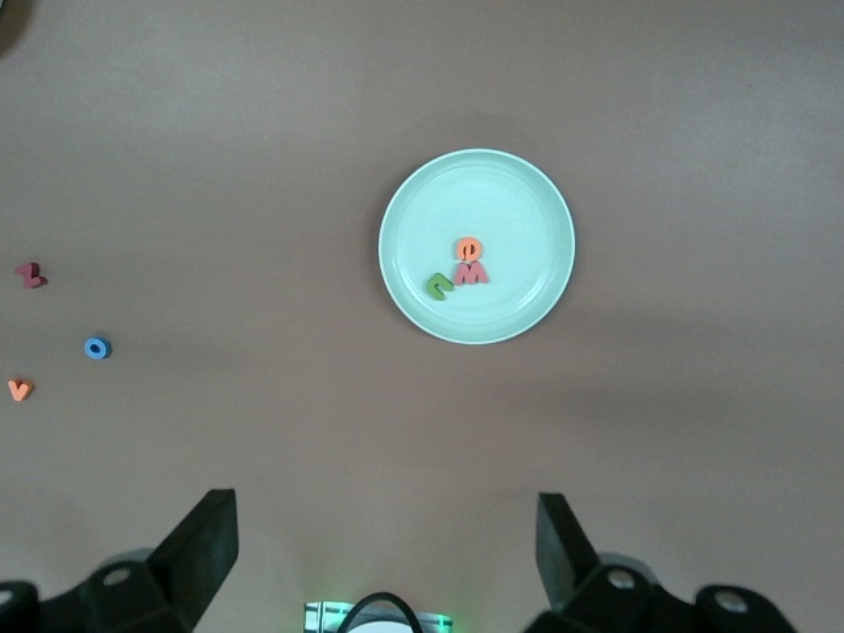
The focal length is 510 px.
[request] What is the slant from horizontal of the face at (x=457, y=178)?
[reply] About 13°
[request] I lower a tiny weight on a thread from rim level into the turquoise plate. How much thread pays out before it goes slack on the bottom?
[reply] About 0.8 inches
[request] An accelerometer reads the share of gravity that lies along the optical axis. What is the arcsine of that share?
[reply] About 75°
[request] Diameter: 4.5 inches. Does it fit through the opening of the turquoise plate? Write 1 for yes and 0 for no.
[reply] 1
